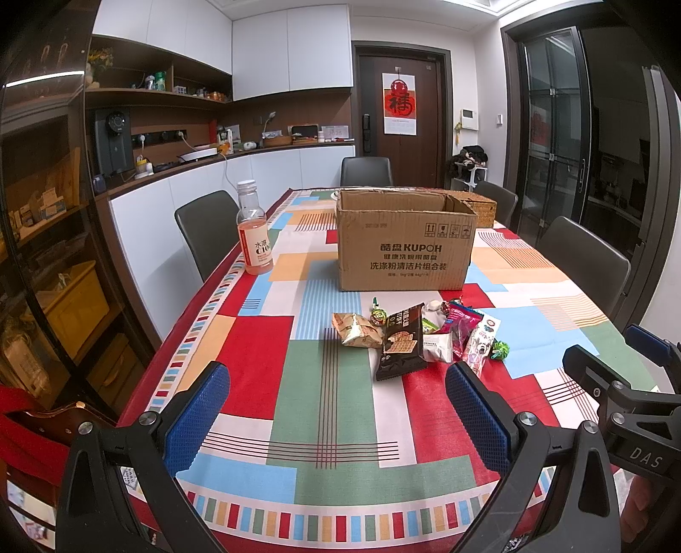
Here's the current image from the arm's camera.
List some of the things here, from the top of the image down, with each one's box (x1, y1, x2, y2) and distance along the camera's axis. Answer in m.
red wall calendar: [382, 74, 417, 135]; 2.005 m
dark gray chair: [340, 157, 393, 187]; 1.804 m
clear plastic bottle: [236, 180, 274, 275]; 0.487 m
dark gray chair: [473, 181, 518, 227]; 0.837 m
cardboard box: [337, 189, 477, 291]; 0.404 m
dark gray chair: [175, 191, 239, 282]; 0.906 m
brown woven basket: [448, 191, 497, 228]; 0.727 m
green wrapped candy: [369, 297, 388, 327]; 0.375 m
black snack package: [376, 303, 427, 381]; 0.290 m
brown snack package: [332, 313, 383, 348]; 0.325 m
white snack package: [462, 314, 501, 378]; 0.311 m
white snack package: [423, 333, 453, 363]; 0.302 m
green wrapped candy: [491, 340, 509, 360]; 0.294 m

